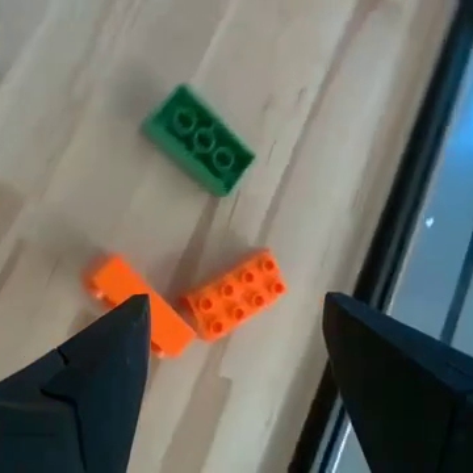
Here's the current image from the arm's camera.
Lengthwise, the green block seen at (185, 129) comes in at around 2.5 inches.
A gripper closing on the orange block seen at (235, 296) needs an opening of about 1.2 inches.
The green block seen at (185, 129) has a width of 1.4 inches.
